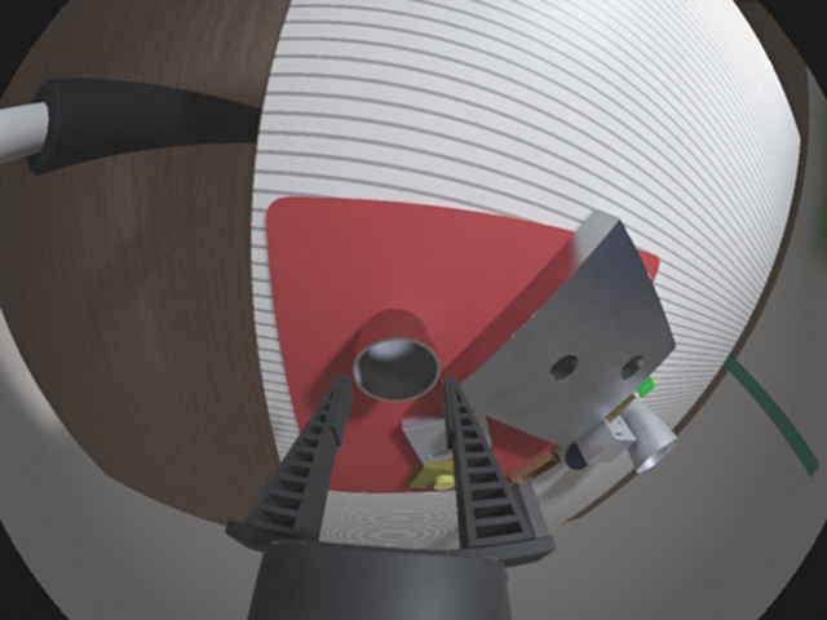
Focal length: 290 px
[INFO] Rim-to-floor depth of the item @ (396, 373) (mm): 33
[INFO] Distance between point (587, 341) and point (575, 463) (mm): 234
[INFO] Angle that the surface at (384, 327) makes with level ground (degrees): 87
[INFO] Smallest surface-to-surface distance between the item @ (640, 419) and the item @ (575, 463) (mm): 50
